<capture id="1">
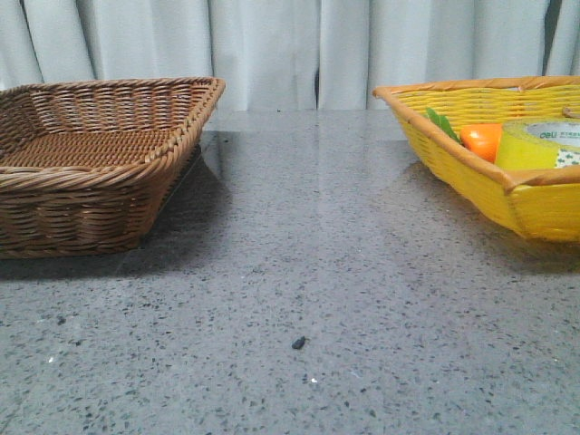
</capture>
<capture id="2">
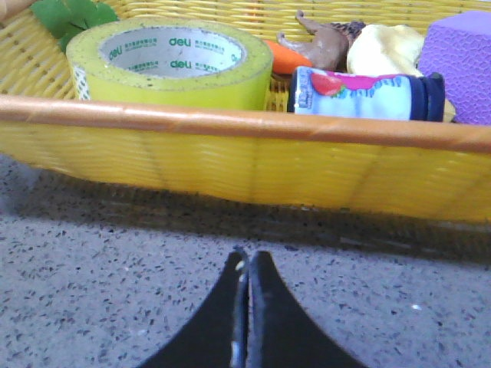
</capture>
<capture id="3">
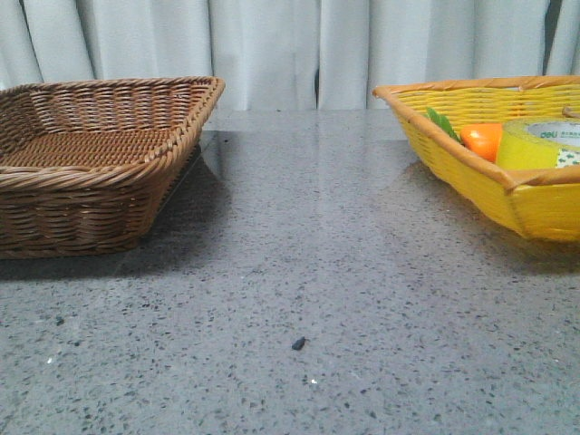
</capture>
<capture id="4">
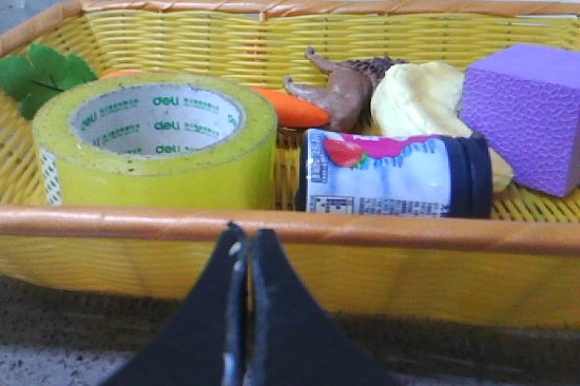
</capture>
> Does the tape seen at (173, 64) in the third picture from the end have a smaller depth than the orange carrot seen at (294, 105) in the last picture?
yep
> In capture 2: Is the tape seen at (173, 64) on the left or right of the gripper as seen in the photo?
left
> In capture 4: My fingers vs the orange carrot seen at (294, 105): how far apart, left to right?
right by 31 mm
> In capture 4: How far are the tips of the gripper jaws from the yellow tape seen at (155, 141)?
about 181 mm
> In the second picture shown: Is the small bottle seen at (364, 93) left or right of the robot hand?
right
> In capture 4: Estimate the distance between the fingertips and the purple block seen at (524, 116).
about 209 mm
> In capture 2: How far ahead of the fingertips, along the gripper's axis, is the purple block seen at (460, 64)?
about 155 mm
